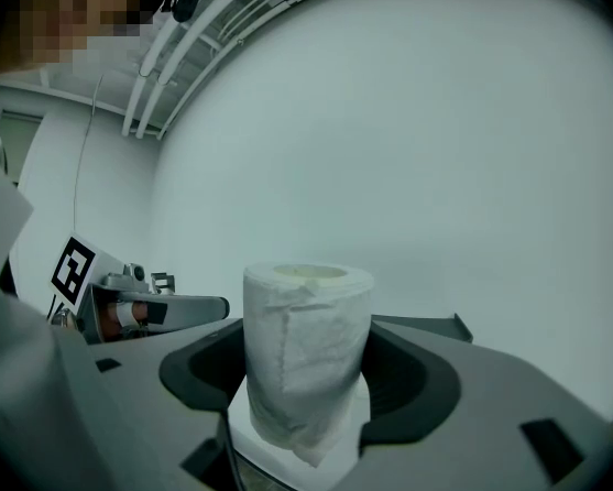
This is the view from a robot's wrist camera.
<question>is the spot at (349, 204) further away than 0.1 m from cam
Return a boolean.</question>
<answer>True</answer>
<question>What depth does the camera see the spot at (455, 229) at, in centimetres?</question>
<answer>Approx. 21.2 cm.</answer>
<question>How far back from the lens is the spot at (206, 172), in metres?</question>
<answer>Approx. 0.640 m.</answer>
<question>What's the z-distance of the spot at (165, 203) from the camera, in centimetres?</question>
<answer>Approx. 100.6 cm.</answer>
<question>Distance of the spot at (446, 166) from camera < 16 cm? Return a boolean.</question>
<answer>False</answer>
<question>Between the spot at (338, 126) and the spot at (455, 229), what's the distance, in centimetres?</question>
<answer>Approx. 31.8 cm.</answer>
